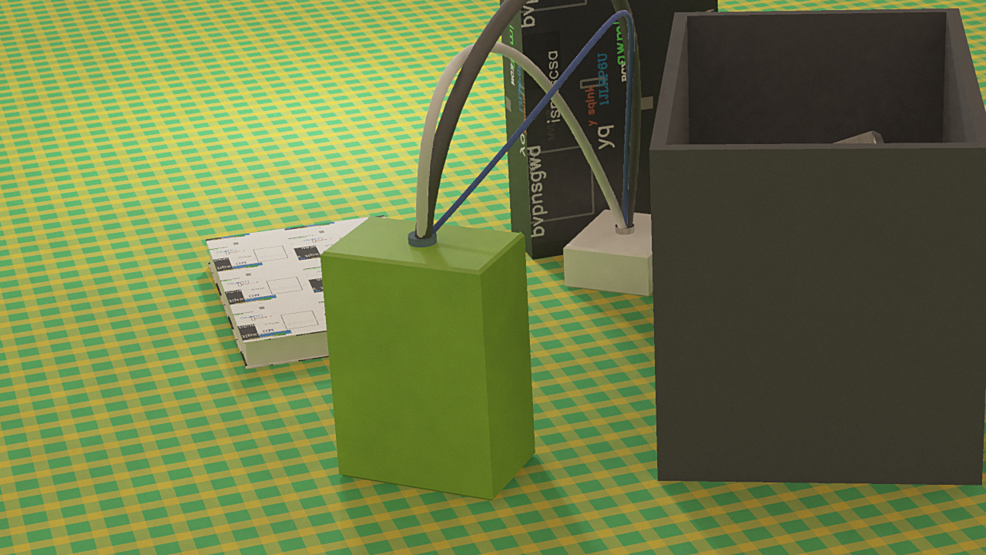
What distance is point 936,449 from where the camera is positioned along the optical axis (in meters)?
1.33

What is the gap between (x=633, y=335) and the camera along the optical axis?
62.01 inches

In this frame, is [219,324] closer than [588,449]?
No

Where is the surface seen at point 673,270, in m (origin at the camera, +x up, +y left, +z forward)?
(0.004, -0.109, 1.310)

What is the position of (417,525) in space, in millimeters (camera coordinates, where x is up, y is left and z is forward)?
(-152, 46, 1328)

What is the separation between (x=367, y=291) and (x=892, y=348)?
1.052 ft

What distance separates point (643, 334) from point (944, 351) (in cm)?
31.3

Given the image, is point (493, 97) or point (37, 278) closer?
point (37, 278)

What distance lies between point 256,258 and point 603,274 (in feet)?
0.90

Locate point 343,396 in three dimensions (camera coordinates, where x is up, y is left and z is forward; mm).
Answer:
(-75, 94, 1368)

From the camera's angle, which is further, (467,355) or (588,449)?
(588,449)

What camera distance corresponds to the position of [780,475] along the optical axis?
1.35 metres

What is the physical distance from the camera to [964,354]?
1.31 m

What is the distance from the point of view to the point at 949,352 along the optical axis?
1308 mm

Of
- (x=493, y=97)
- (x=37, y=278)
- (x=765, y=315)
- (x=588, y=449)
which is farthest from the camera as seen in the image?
(x=493, y=97)

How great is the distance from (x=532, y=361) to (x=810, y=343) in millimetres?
280

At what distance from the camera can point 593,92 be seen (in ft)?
5.53

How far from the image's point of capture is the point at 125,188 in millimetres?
1928

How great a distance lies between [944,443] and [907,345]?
7.0 cm

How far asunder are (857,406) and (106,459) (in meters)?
0.49

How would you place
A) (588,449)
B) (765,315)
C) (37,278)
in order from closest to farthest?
(765,315) < (588,449) < (37,278)

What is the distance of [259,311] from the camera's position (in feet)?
5.25

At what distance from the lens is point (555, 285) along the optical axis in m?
1.67
